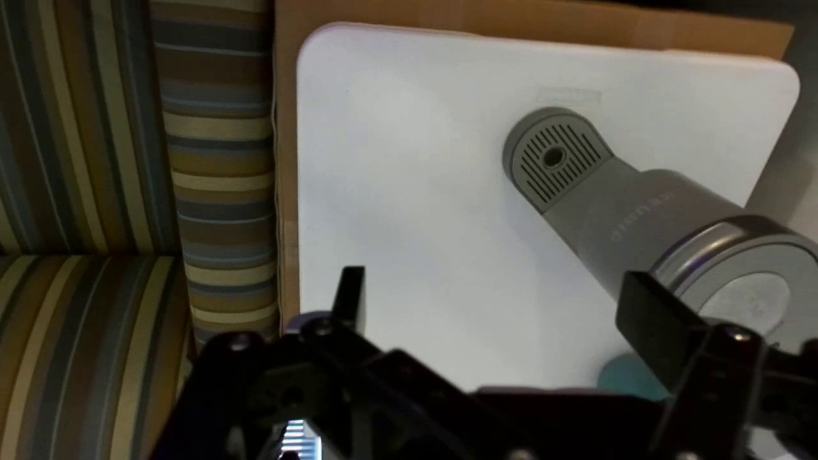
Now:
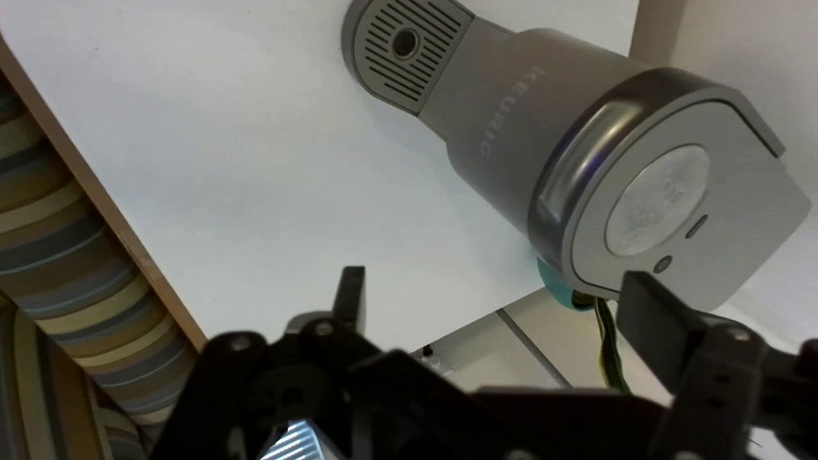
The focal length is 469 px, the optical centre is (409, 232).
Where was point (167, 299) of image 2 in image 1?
[286, 287]
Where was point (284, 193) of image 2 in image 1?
[413, 237]
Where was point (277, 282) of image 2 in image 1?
[373, 308]
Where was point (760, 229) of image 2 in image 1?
out of view
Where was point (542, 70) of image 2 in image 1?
[673, 194]
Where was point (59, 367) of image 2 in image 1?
[171, 309]
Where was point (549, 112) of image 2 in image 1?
[674, 220]
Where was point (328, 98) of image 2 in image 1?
[478, 178]
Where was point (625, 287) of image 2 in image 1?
on the gripper
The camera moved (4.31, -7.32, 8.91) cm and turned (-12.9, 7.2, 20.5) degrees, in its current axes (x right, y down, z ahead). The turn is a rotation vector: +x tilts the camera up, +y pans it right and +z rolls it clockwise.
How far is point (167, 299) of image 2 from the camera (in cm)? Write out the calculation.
Match in image 1: (286, 287)
Lens distortion: small
With the camera's turn undone = (286, 287) rotated by (12.9, -7.2, -20.5) degrees = (233, 235)
Parallax in x = 233 - 167 = 66 px
Pixels from centre = 233 - 409 = -176 px
Depth = (focal length * move right - pixels from centre * move ahead) / parallax = (469 * 4.31 - (-176) * 8.91) / 66 = (2021.39 - (-1568.16)) / 66 = 3589.55 / 66 = 54.4 cm
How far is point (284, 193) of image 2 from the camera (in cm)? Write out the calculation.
Match in image 1: (413, 237)
Lens distortion: small
With the camera's turn undone = (413, 237) rotated by (12.9, -7.2, -20.5) degrees = (337, 141)
Parallax in x = 337 - 284 = 53 px
Pixels from centre = 337 - 409 = -72 px
Depth = (focal length * move right - pixels from centre * move ahead) / parallax = (469 * 4.31 - (-72) * 8.91) / 53 = (2021.39 - (-641.52)) / 53 = 2662.91 / 53 = 50.2 cm
